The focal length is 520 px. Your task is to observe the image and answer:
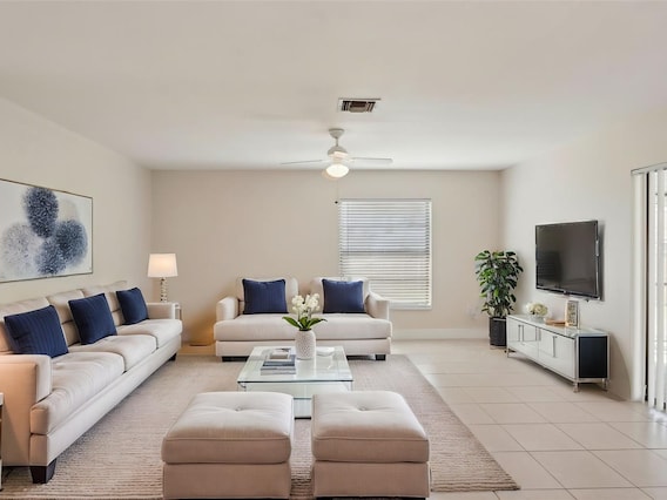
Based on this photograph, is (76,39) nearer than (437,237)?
Yes

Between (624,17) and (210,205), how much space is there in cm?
578

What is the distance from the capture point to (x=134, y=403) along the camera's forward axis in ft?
14.3

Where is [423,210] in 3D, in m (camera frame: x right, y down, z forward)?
(1.31, -0.57, 7.57)

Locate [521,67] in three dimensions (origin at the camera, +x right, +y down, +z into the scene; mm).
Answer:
(1155, -1119, 3196)

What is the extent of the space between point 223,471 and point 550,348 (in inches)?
147

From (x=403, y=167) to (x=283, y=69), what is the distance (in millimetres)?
4131

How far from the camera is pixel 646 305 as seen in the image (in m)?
4.37

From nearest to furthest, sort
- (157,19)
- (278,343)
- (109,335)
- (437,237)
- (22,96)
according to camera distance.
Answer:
1. (157,19)
2. (22,96)
3. (109,335)
4. (278,343)
5. (437,237)

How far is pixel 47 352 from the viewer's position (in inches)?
141

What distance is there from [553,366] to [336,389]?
2.27 metres

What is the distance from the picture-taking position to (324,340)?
5.89 metres

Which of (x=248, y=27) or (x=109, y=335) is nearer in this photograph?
(x=248, y=27)

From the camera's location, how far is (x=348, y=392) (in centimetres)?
322

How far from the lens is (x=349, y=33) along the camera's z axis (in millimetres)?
2686

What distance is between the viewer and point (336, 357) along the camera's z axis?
453 cm

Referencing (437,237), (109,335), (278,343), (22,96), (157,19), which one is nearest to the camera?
(157,19)

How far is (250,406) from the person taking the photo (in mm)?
2945

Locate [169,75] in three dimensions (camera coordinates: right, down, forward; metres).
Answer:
(-1.05, -1.12, 3.31)

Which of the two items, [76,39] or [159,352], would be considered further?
[159,352]

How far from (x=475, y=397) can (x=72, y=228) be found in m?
4.01

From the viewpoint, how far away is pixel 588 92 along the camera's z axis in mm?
3685

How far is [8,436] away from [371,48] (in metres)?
2.93
